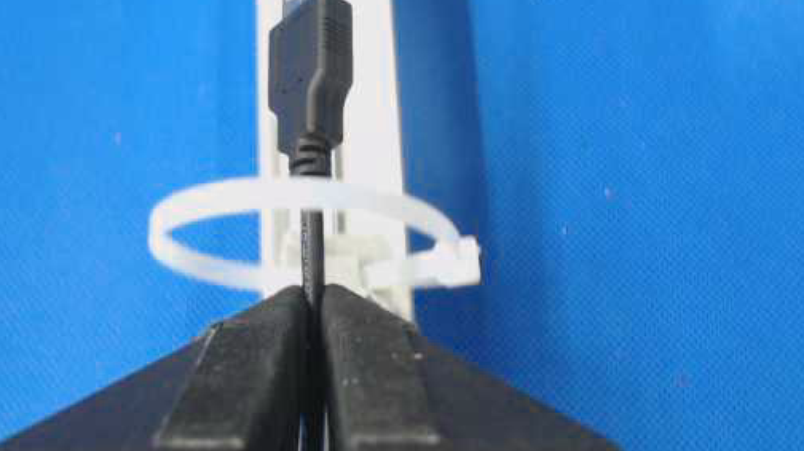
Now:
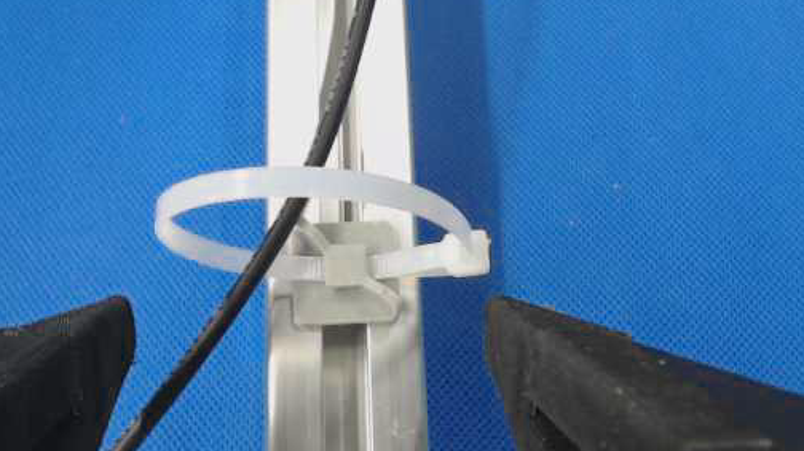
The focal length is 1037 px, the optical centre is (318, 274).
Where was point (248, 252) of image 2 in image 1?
[243, 265]
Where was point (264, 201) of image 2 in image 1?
[257, 214]
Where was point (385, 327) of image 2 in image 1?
hidden
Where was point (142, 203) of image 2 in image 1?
[137, 218]
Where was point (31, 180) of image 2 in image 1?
[28, 199]
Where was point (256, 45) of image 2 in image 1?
[247, 59]
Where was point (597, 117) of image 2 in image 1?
[586, 122]
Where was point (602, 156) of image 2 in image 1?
[592, 162]
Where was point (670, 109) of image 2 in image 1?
[659, 113]
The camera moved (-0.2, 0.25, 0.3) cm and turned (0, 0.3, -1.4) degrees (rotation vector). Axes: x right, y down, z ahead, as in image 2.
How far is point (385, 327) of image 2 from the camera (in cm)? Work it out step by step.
In image 1: hidden, so can't triangulate
Depth by eye ≈ 19.1 cm
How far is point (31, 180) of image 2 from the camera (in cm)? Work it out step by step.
In image 1: (28, 199)
Lens distortion: small
Without the rotation = (28, 199) rotated by (0, -0.3, 1.4) degrees = (24, 192)
Shift in y = 192 − 180 = 12 px
Pixels from centre = 192 − 274 = -82 px
Depth = (focal length × move down − pixels from centre × move ahead) ÷ shift = (1037 × 0.25 − (-82) × 0.3) ÷ 12 = (259.25 − (-24.6)) ÷ 12 = 283.85 ÷ 12 = 23.7 cm
